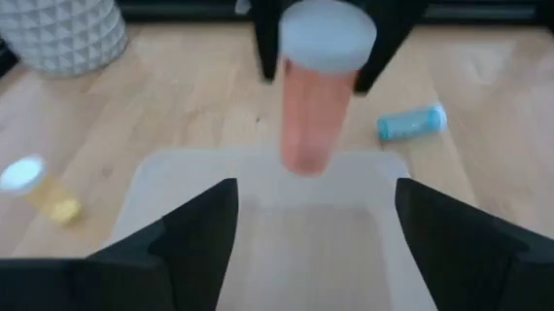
Reading across the image the way English is read, which one comes earlier, the potted plant @ (47, 4) or the pink-orange medicine bottle @ (328, 27)? the potted plant
Making a collage where they overlap and the real depth order is kept, which of the pink-orange medicine bottle @ (328, 27) or the potted plant @ (47, 4) goes in front? the pink-orange medicine bottle
If the aim is to nudge the potted plant @ (47, 4) so it ends up further from the pink-orange medicine bottle @ (328, 27), should the gripper contact the potted plant @ (47, 4) on its left or right side from the camera's perspective? right
